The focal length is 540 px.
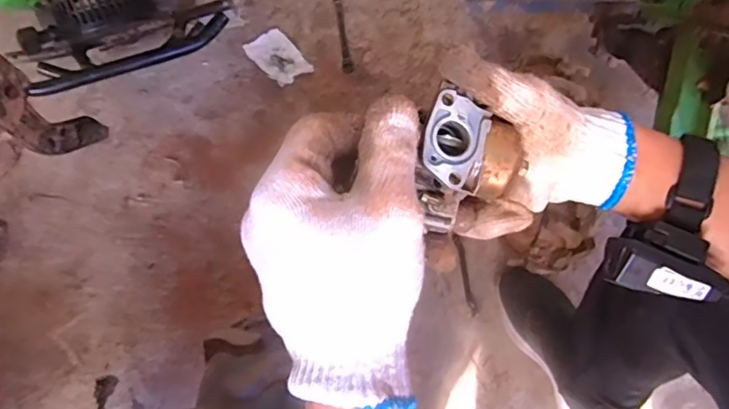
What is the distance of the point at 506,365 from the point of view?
2.701 feet

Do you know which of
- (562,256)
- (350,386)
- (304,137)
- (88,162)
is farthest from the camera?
(88,162)

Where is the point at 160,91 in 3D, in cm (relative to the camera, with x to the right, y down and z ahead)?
(-38.1, -21.2, 100.5)

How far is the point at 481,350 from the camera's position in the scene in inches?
32.65

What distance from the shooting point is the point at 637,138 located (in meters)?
0.35

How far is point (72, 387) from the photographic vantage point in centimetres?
77.4

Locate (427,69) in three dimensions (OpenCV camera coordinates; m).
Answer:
(0.125, -0.266, 1.055)

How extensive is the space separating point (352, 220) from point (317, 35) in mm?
931

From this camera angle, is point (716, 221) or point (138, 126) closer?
point (716, 221)

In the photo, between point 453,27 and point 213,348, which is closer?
point 213,348

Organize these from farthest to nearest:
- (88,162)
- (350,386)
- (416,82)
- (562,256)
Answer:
(416,82) > (88,162) > (562,256) > (350,386)

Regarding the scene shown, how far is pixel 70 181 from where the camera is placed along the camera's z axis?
0.91m

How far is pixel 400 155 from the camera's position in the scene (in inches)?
10.21

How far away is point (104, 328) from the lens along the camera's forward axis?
2.671 feet

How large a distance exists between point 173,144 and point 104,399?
42.6cm

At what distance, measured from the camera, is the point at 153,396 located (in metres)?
0.78

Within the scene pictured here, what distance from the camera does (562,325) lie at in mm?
720

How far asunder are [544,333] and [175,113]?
0.73 metres

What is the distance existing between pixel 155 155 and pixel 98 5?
261 millimetres

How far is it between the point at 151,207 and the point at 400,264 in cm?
76.1

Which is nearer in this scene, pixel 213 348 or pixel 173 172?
pixel 213 348

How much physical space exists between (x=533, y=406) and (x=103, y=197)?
2.513ft

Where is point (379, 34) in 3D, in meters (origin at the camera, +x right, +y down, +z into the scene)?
(0.031, -0.350, 1.098)
